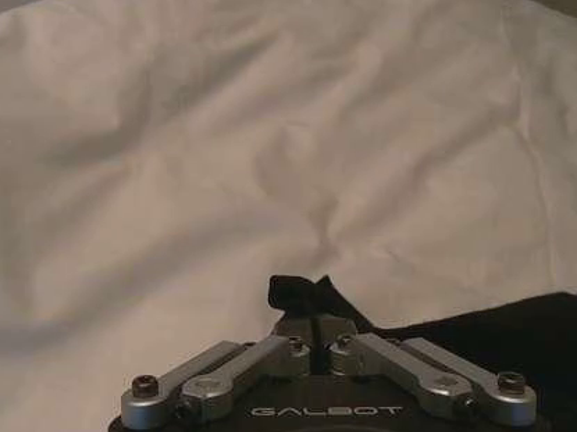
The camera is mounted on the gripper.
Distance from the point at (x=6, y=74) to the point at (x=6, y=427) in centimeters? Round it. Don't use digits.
twenty-two centimetres

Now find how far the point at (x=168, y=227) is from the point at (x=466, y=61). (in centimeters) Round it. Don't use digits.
fifty-four centimetres

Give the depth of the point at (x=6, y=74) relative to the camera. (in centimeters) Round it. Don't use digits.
thirty-three centimetres

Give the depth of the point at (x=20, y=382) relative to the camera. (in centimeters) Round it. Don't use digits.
twenty-three centimetres

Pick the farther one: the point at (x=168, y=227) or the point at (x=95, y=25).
the point at (x=95, y=25)

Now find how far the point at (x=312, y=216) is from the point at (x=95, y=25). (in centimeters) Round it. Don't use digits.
twenty-three centimetres

